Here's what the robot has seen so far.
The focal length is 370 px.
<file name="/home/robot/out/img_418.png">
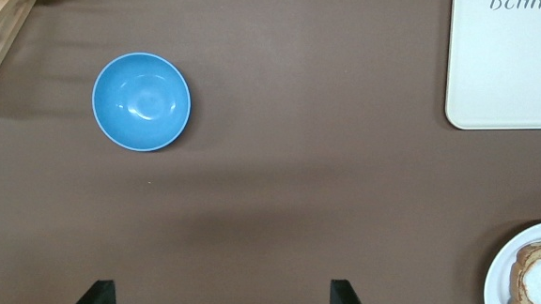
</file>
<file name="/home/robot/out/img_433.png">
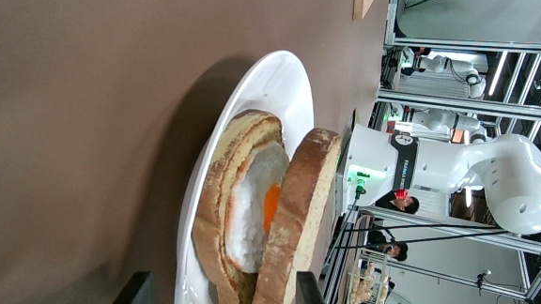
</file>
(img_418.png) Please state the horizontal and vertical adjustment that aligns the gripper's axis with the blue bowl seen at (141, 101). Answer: Left by 148 mm and up by 101 mm.
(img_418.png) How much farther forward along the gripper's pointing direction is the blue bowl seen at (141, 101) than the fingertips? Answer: Around 387 mm.
